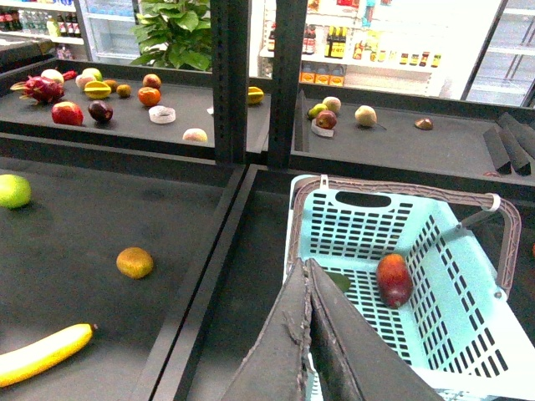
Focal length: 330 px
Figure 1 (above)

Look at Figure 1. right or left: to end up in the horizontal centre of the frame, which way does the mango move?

left

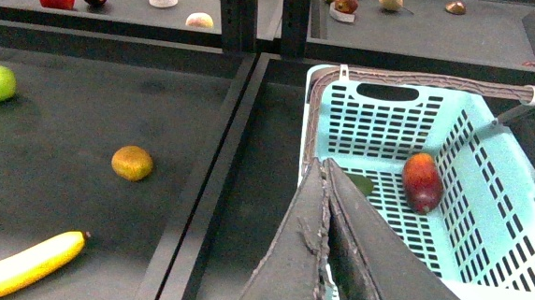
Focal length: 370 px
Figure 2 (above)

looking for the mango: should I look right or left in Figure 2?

right

